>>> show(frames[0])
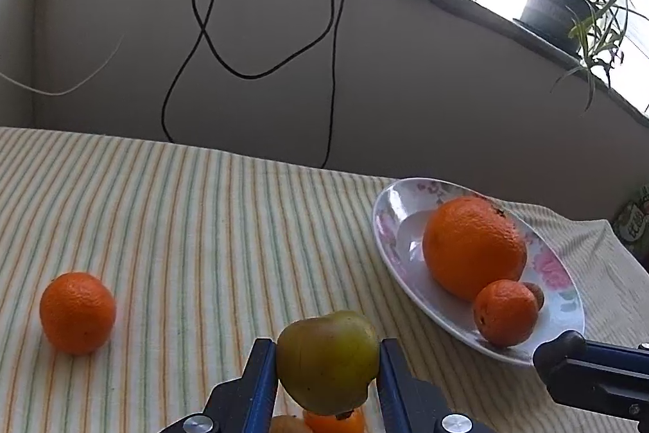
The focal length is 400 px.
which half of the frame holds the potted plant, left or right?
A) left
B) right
B
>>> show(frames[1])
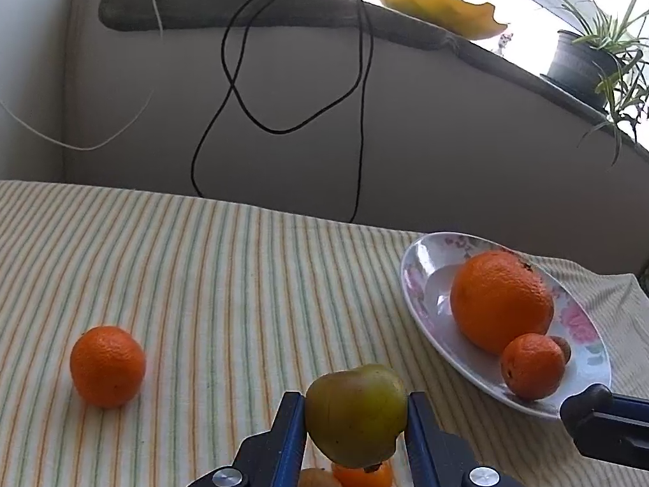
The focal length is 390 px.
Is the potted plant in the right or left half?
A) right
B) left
A
